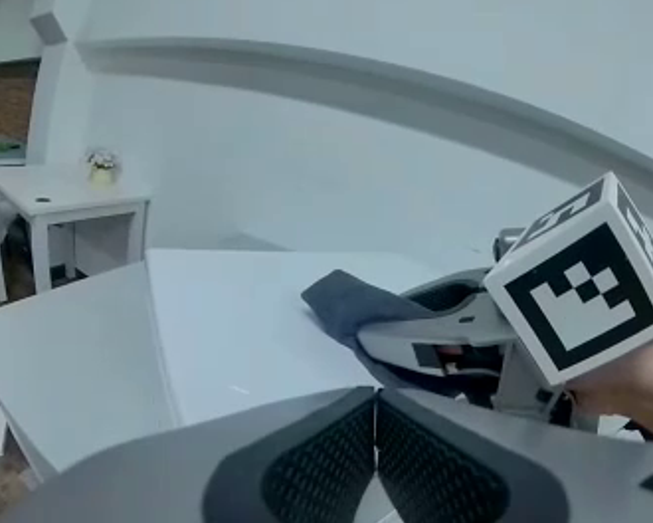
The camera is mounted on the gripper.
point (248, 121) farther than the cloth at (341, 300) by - 903 mm
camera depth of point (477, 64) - 694 mm
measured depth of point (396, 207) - 1024 mm
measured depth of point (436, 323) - 174 mm
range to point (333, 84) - 997 mm
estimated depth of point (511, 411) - 134 mm
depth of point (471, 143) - 887 mm
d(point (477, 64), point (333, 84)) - 518 mm
